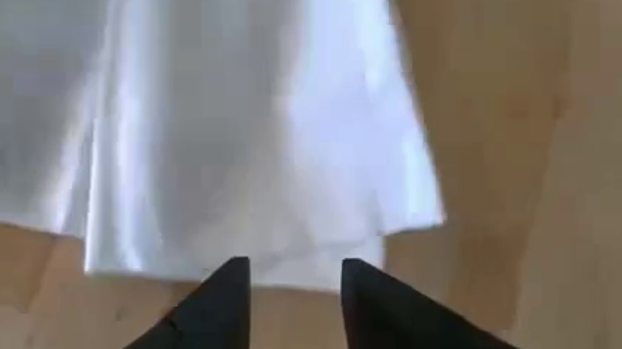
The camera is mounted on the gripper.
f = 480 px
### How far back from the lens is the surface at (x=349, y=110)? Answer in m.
0.201 metres

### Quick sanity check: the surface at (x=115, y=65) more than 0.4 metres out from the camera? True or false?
false

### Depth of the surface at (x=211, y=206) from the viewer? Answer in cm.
18.0 centimetres

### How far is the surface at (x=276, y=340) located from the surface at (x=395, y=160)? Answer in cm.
8.7 centimetres

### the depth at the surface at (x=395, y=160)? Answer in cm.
20.1 centimetres

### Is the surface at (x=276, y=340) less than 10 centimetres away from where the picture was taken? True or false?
false

